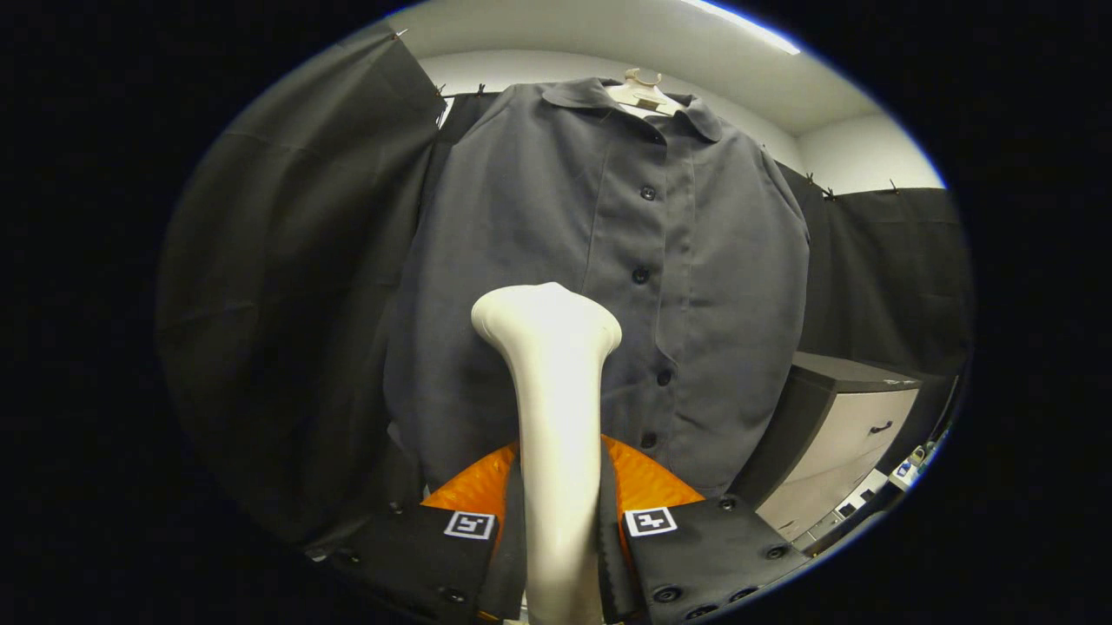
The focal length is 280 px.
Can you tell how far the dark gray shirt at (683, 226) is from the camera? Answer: 25.4 cm
